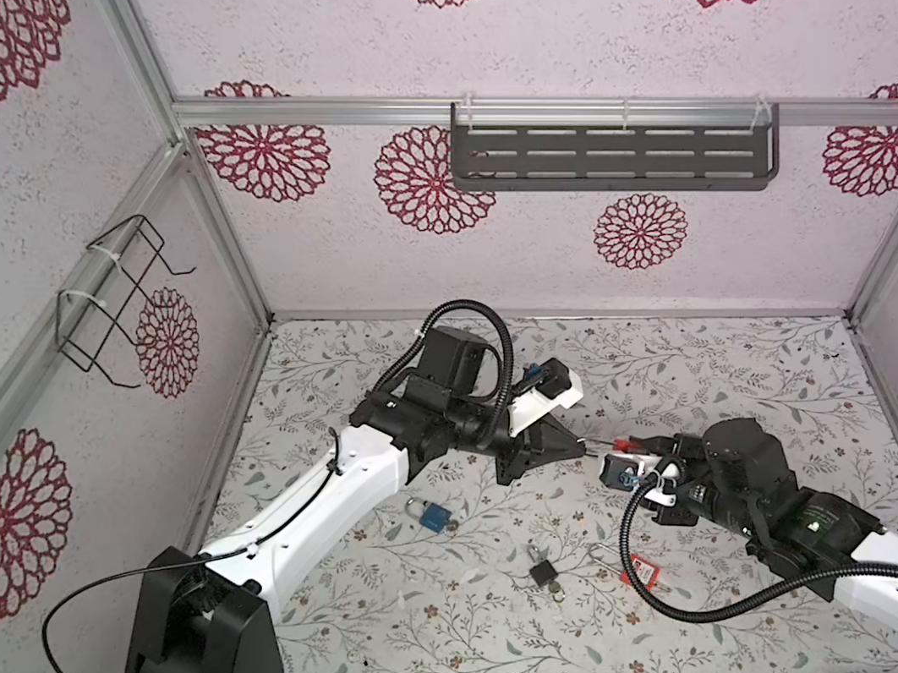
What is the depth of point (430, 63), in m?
0.905
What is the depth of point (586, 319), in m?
1.249
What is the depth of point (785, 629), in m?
0.863
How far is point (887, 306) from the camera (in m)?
1.216
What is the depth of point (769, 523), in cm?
57.7
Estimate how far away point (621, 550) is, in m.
0.622
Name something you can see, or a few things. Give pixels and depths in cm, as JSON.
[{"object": "black padlock", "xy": [544, 571], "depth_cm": 90.7}, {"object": "blue padlock", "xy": [435, 517], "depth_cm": 95.7}]
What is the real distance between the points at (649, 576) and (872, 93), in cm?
78.9
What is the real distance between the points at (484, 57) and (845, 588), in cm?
80.3
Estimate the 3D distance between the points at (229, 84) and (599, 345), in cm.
73.2
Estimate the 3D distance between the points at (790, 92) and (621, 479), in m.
0.680
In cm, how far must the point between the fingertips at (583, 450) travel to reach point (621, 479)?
11.5
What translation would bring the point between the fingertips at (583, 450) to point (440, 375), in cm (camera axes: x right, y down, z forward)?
-15.2, -8.8, -11.4
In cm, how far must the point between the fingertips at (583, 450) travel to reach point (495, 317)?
21.4
